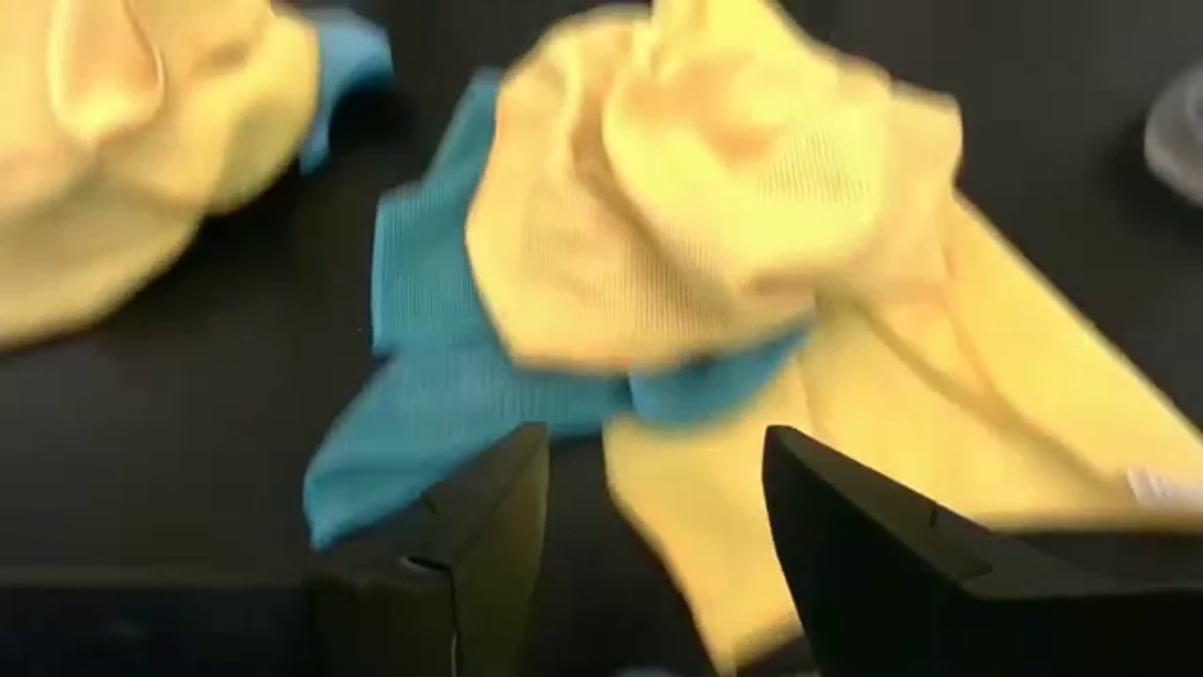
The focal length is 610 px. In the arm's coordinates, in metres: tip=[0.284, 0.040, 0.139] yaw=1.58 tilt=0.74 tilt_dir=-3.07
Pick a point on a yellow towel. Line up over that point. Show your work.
Yellow towel: pixel (156, 119)
Spot straight below the gripper: (649, 518)
Error right in the image ≈ -0.184 m
Error up in the image ≈ 0.138 m
Image right, in the arm's axes = (cos(yaw), sin(yaw)) = (cos(1.58), sin(1.58)) = (-0.009, 1.000)
Image up, in the arm's axes = (-sin(yaw), cos(yaw)) = (-1.000, -0.009)
Move = error right * image right + error up * image up = -0.184 * (-0.009, 1.000) + 0.138 * (-1.000, -0.009) = (-0.136, -0.185) m
Target = tip + move = (0.284, 0.040) + (-0.136, -0.185) = (0.148, -0.145) m
Distance to move = sqrt((-0.136)^2 + (-0.185)^2) = 0.230 m
Lined up before moving (within 0.02 m)? 0.230 >= 0.02, so no
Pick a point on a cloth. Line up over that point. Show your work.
Cloth: pixel (720, 200)
Spot straight below the gripper: (649, 518)
Error right in the image ≈ 0.025 m
Error up in the image ≈ 0.097 m
Image right, in the arm's axes = (cos(yaw), sin(yaw)) = (cos(1.58), sin(1.58)) = (-0.009, 1.000)
Image up, in the arm's axes = (-sin(yaw), cos(yaw)) = (-1.000, -0.009)
Move = error right * image right + error up * image up = 0.025 * (-0.009, 1.000) + 0.097 * (-1.000, -0.009) = (-0.097, 0.024) m
Target = tip + move = (0.284, 0.040) + (-0.097, 0.024) = (0.187, 0.064) m
Distance to move = sqrt((-0.097)^2 + 0.024^2) = 0.100 m
Lined up before moving (within 0.02 m)? 0.100 >= 0.02, so no
